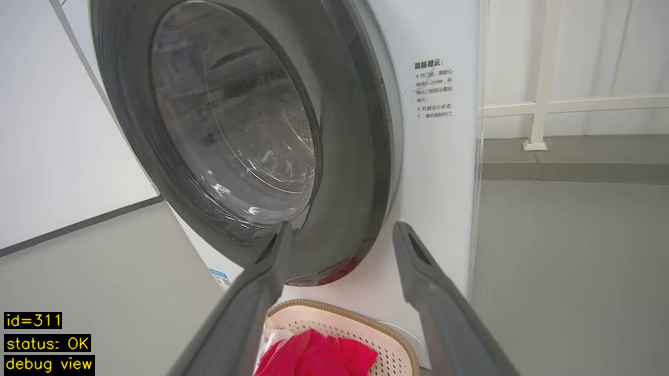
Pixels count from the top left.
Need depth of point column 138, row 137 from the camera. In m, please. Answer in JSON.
{"estimate_m": 0.416}
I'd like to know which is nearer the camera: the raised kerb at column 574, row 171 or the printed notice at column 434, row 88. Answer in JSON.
{"estimate": "printed notice"}
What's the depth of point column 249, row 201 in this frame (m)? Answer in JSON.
{"estimate_m": 0.469}
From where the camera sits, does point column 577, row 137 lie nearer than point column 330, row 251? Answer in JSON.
{"estimate": false}
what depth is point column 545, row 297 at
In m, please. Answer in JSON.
{"estimate_m": 0.555}
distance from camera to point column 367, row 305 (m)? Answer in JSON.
{"estimate_m": 0.437}
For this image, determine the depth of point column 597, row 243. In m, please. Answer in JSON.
{"estimate_m": 0.647}
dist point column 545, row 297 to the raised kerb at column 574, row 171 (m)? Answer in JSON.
{"estimate_m": 0.586}
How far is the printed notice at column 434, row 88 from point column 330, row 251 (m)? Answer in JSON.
{"estimate_m": 0.228}
